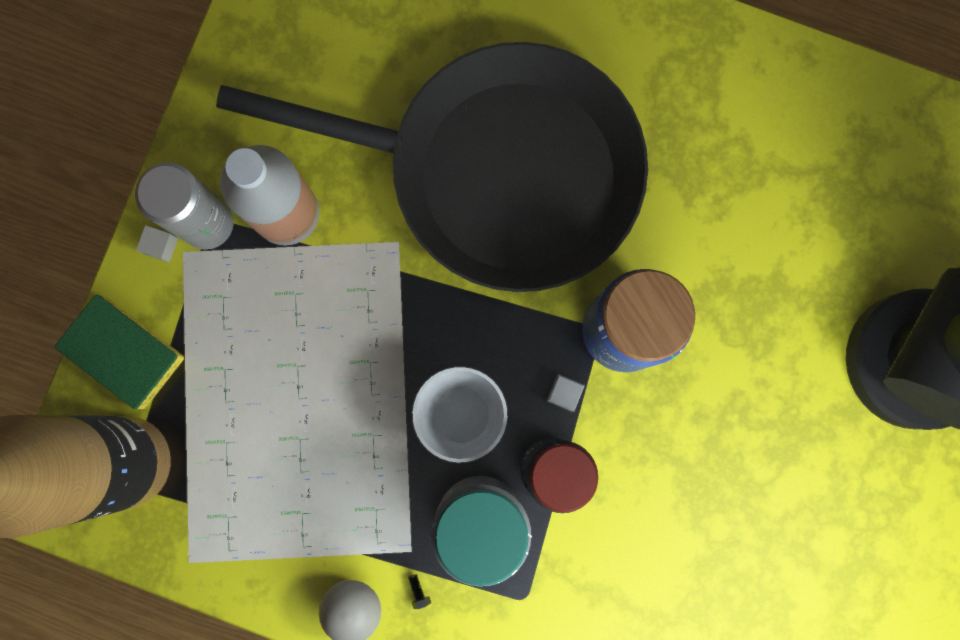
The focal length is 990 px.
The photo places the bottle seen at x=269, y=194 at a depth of 83 centimetres.
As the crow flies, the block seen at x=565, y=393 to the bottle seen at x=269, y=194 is 32 centimetres.
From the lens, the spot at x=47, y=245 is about 162 centimetres away.
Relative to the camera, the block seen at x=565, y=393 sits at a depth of 93 centimetres.
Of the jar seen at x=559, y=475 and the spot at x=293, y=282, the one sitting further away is the spot at x=293, y=282.
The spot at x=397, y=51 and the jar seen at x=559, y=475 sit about 46 centimetres from each other.
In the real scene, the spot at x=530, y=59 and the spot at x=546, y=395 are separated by 32 centimetres, point to point.
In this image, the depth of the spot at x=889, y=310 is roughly 93 centimetres.
